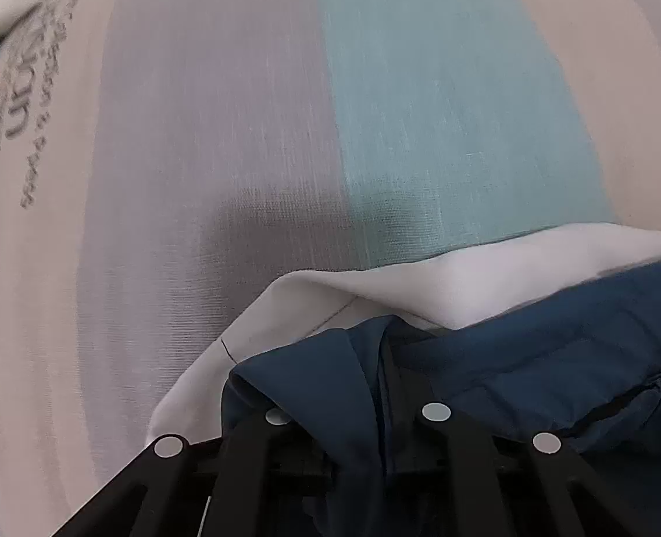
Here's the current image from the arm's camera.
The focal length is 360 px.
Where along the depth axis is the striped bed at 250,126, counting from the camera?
6.2 in

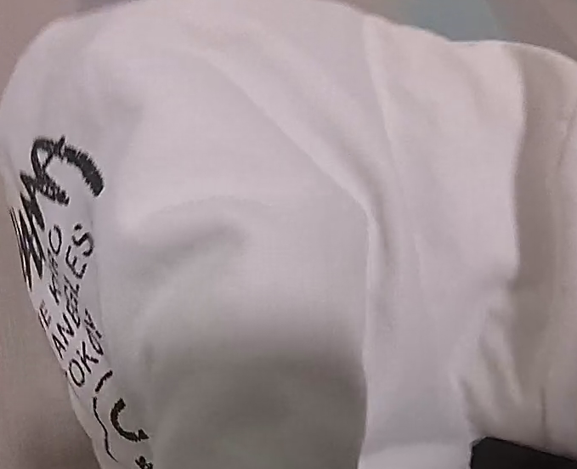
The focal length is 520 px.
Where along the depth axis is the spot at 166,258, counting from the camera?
4.4 in

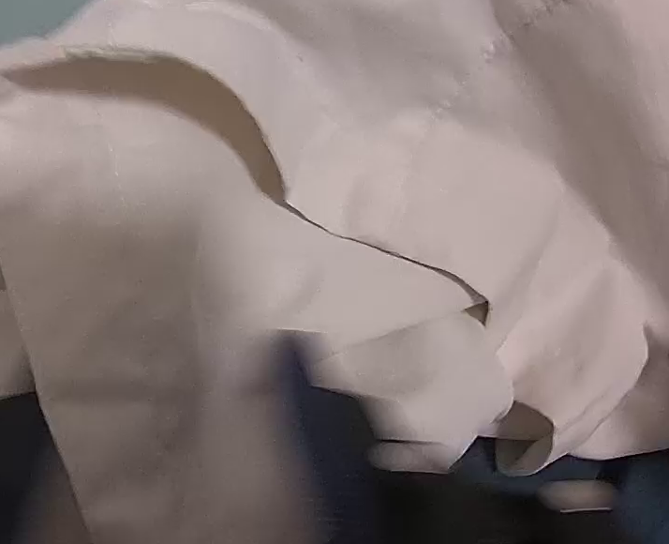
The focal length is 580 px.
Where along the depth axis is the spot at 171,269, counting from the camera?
4.5 in

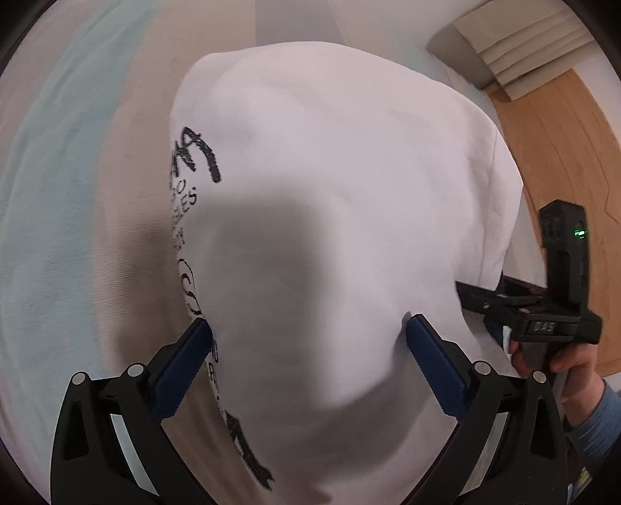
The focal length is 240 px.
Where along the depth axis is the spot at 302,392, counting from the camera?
3.4 in

